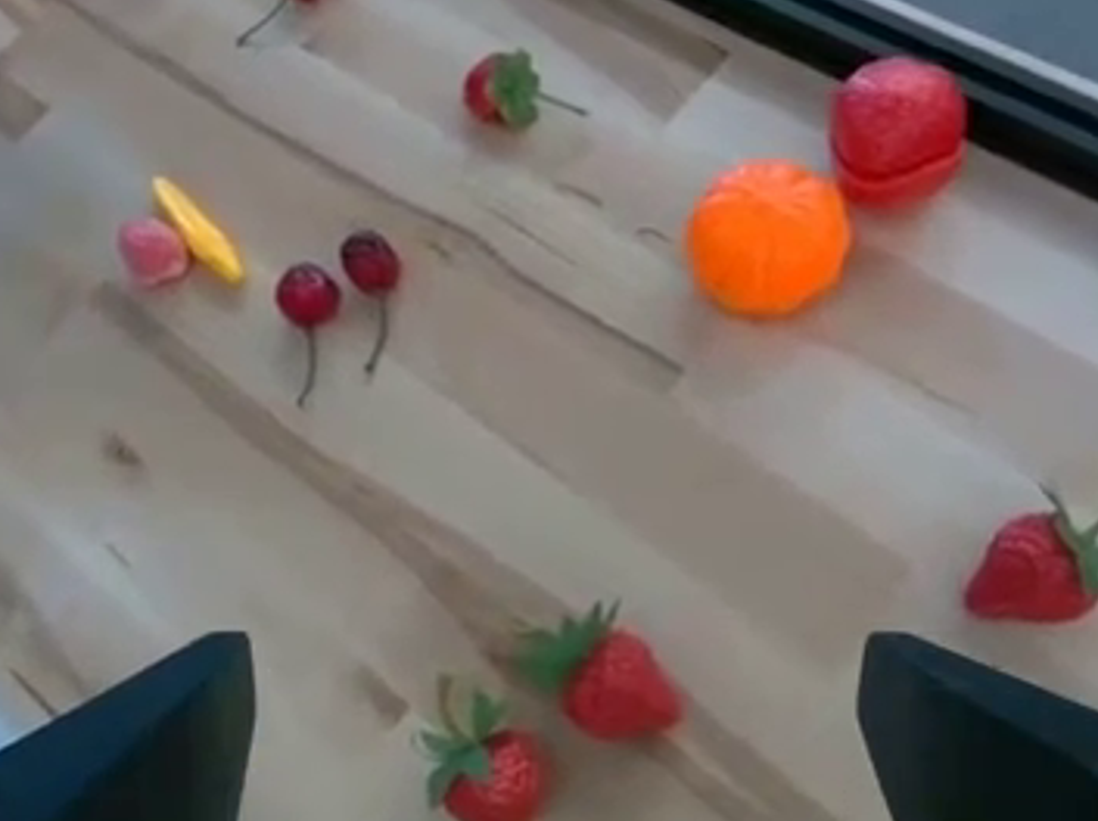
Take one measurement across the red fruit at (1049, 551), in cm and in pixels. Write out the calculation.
Physical size: about 3.1 cm
Endpoints: (1039, 513), (1067, 621)
Apparent size = sqrt((1067 - 1039)^2 + (621 - 513)^2) = 112 px
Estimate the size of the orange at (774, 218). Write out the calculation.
Physical size: about 5.1 cm
Endpoints: (742, 315), (793, 162)
Apparent size = sqrt((793 - 742)^2 + (315 - 162)^2) = 161 px
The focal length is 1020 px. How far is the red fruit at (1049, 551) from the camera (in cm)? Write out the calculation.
Distance from the camera = focal length * physical size / apparent size = 1020 * 3.1 / 112 = 28.2 cm
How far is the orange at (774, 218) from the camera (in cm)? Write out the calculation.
Distance from the camera = focal length * physical size / apparent size = 1020 * 5.1 / 161 = 32.3 cm
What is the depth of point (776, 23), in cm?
37.9
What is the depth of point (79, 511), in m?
0.381
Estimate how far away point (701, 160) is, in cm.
37.3
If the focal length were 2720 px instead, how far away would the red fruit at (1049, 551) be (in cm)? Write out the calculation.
Distance from the camera = focal length * physical size / apparent size = 2720 * 3.1 / 112 = 75.3 cm
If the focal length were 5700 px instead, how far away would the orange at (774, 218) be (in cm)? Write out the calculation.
Distance from the camera = focal length * physical size / apparent size = 5700 * 5.1 / 161 = 180.6 cm
